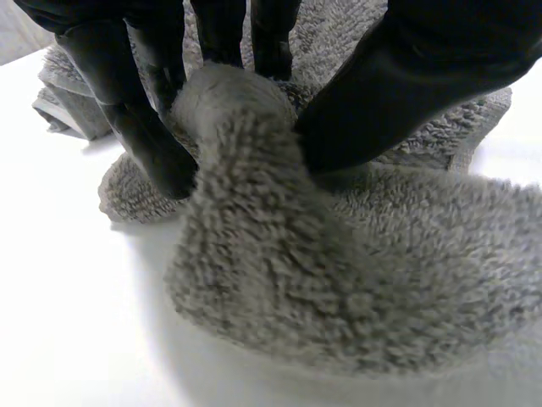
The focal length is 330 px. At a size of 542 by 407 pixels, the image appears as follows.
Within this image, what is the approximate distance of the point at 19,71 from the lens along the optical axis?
508 millimetres
